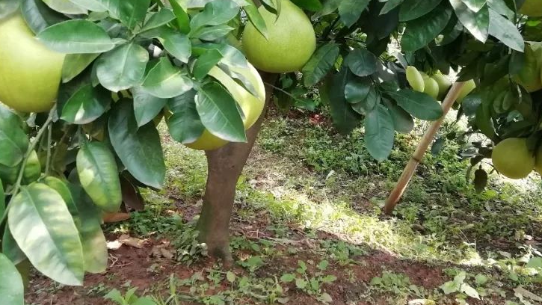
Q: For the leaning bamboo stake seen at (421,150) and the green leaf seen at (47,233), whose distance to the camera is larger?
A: Looks like the leaning bamboo stake.
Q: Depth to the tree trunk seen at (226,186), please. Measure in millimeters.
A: Close to 1942 millimeters.
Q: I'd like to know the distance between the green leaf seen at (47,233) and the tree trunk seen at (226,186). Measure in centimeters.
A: Approximately 118.6 centimeters.
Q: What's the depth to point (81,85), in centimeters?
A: I'd estimate 81.9 centimeters.
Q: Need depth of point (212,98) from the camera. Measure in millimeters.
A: That's 824 millimeters.
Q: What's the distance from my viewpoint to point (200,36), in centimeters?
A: Maybe 85.2 centimeters.
